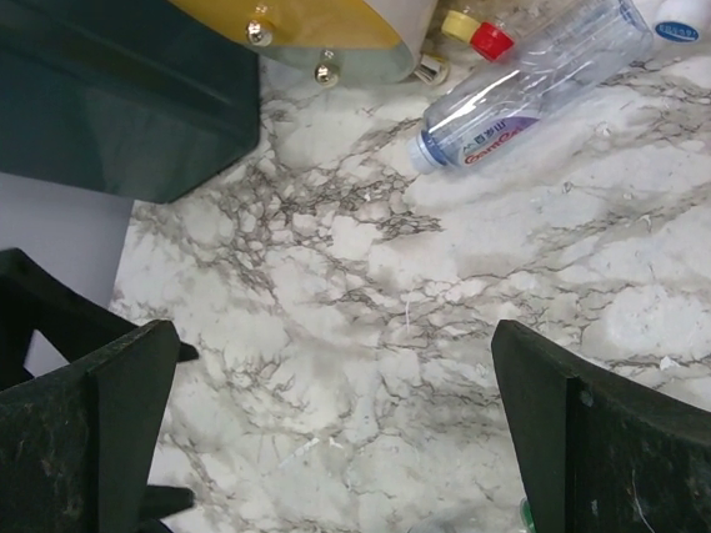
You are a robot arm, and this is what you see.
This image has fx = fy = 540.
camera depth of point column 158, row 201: 716 mm
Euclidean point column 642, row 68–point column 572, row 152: 70 mm
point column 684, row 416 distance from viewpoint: 81 mm
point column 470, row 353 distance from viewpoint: 408 mm
